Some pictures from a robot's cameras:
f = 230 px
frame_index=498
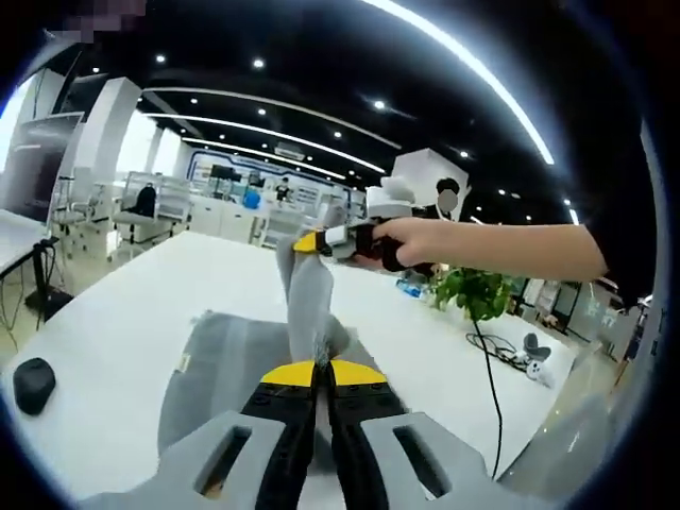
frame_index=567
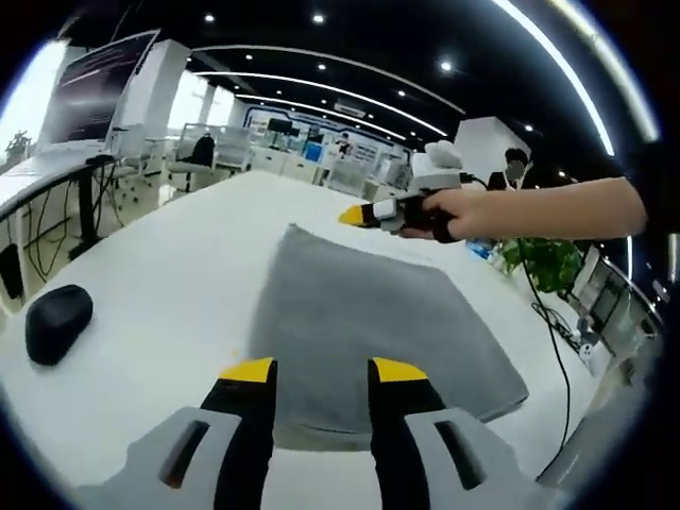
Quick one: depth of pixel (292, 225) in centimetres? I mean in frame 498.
284 centimetres
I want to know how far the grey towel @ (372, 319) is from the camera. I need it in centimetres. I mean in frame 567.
27 centimetres
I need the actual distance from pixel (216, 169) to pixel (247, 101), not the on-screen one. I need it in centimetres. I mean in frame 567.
427 centimetres
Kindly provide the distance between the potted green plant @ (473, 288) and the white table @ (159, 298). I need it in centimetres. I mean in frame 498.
100 centimetres
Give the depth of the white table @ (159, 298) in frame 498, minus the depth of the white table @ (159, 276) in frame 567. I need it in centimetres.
18 centimetres
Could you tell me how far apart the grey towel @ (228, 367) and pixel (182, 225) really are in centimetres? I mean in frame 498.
276 centimetres
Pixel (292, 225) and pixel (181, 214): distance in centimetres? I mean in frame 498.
147 centimetres
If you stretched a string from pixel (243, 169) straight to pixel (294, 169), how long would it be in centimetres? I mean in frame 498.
136 centimetres
